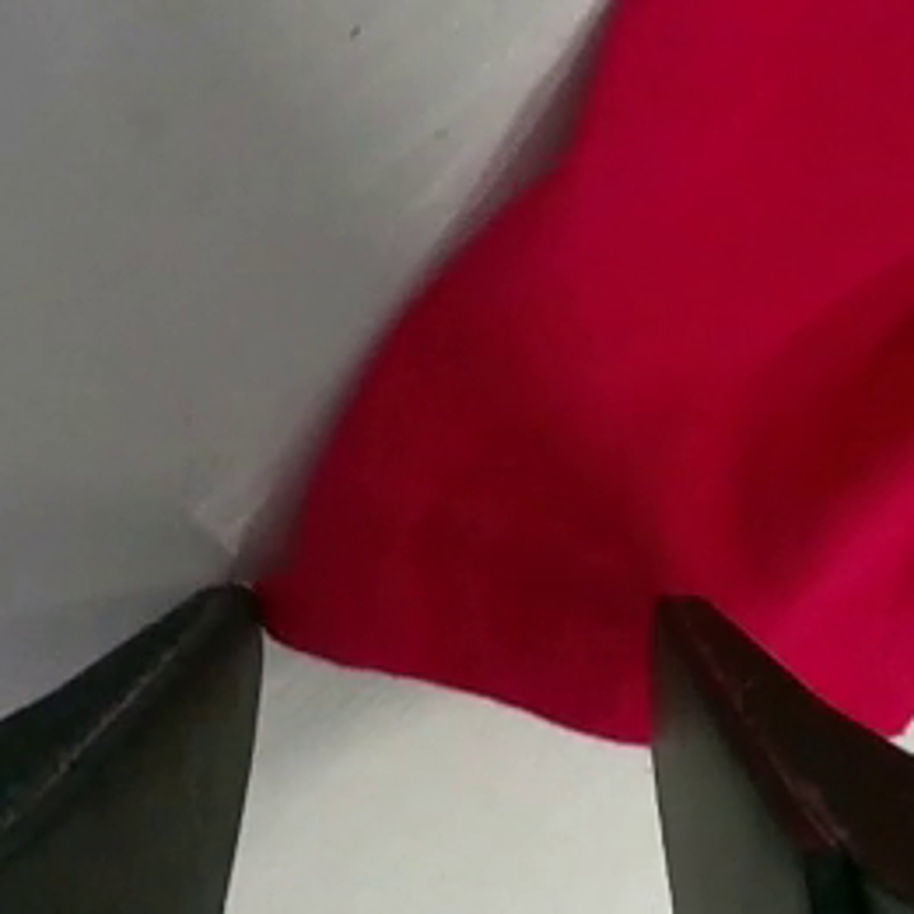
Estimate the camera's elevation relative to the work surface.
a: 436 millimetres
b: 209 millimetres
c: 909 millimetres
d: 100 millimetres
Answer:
d: 100 millimetres
